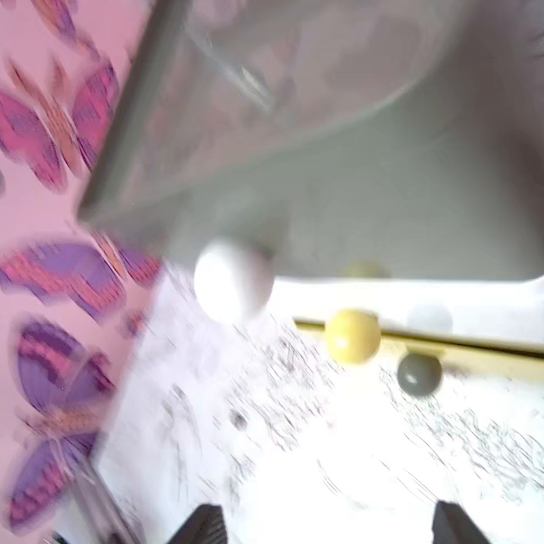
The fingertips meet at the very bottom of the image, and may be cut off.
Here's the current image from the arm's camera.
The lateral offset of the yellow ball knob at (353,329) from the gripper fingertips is 1.1 cm to the right.
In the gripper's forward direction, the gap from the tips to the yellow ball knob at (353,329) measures 9.7 cm.
